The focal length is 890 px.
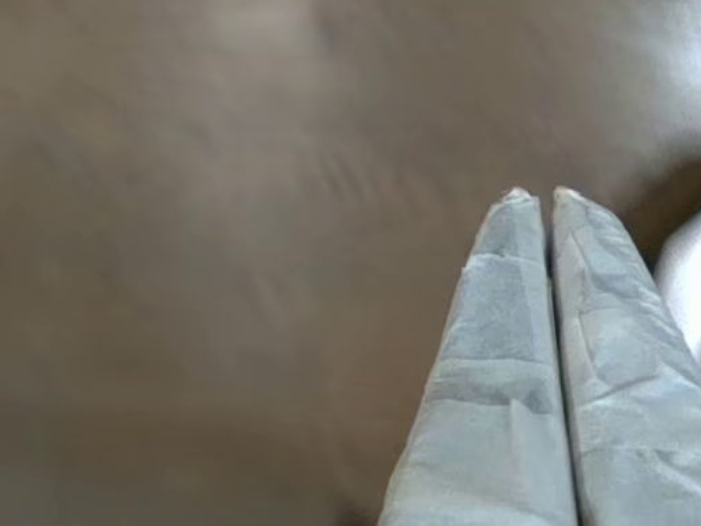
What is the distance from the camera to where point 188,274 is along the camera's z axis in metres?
1.00

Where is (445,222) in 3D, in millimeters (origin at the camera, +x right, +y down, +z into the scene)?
(101, -41, 928)

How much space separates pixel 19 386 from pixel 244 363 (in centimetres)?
27.0

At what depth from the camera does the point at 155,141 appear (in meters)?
0.98

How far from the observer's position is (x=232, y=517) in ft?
3.34

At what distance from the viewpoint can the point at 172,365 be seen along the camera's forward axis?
39.96 inches

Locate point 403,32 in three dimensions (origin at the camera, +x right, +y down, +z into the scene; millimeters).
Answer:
(56, -235, 910)

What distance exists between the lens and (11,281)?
1.06 metres

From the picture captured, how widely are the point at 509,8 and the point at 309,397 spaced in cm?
46.3

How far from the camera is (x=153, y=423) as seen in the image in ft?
3.37

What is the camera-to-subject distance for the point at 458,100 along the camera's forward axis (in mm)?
907

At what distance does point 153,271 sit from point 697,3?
641mm

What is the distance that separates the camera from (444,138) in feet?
3.01

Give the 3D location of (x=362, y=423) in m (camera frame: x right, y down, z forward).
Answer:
(0.015, 0.176, 0.975)

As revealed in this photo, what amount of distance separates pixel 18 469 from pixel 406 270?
1.681 feet

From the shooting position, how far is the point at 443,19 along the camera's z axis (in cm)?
90.0

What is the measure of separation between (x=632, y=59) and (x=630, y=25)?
3.4 centimetres

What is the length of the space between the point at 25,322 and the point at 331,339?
353mm
